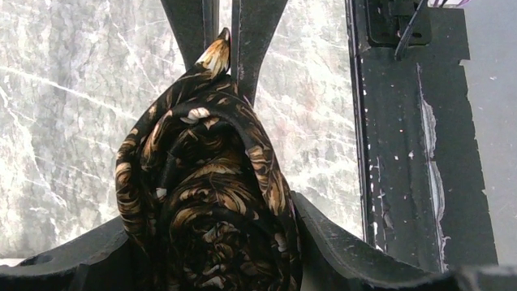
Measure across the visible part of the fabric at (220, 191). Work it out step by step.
Real size: about 4.6 cm
Endpoints: (119, 210), (285, 180)
Apparent size = sqrt((285 - 119)^2 + (210 - 180)^2) = 169 px
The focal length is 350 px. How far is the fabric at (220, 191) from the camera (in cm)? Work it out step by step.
Depth = focal length * real size / apparent size = 350 * 4.6 / 169 = 9.5 cm
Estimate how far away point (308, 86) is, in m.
0.39
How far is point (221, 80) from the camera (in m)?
0.11
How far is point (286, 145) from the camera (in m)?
0.37
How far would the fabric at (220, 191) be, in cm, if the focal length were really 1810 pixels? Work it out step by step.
Depth = focal length * real size / apparent size = 1810 * 4.6 / 169 = 49.3 cm
